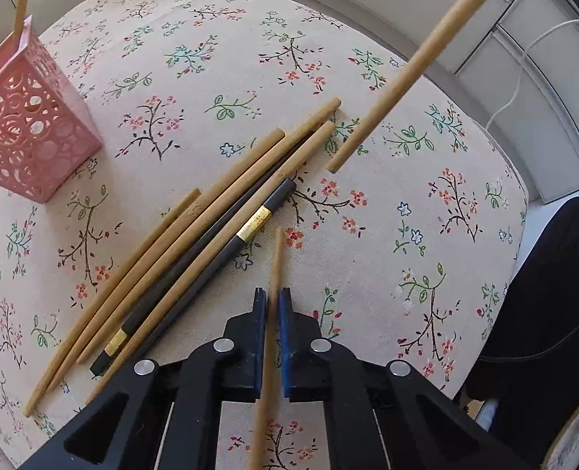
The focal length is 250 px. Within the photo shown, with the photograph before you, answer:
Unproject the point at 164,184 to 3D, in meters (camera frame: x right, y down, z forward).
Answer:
(-0.072, -0.030, 0.133)

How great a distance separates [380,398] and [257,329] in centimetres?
5.2

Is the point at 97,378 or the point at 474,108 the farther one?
the point at 474,108

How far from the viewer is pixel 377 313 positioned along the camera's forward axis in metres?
0.13

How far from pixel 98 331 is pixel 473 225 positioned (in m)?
0.26

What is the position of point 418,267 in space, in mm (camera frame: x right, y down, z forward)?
(80, 20, 142)

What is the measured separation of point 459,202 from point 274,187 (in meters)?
0.14

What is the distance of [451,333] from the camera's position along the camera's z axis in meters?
0.14

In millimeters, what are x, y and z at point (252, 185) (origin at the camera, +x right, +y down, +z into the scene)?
(-20, -27, 136)

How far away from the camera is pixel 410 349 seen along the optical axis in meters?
0.13

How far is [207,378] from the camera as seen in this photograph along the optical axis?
62mm

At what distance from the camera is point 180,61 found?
15.4 centimetres

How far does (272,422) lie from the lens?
0.372ft

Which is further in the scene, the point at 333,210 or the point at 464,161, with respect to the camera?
the point at 464,161

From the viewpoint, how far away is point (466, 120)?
17.8cm

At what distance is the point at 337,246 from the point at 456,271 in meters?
0.09

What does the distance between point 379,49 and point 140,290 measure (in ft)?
0.89

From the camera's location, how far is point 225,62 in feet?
0.52

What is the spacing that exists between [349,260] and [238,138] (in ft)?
0.32

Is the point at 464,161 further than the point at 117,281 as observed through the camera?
Yes

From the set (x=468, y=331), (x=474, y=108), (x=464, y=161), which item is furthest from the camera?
(x=474, y=108)

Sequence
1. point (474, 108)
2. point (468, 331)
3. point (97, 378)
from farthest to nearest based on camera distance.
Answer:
point (474, 108)
point (468, 331)
point (97, 378)

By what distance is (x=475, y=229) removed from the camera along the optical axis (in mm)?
155
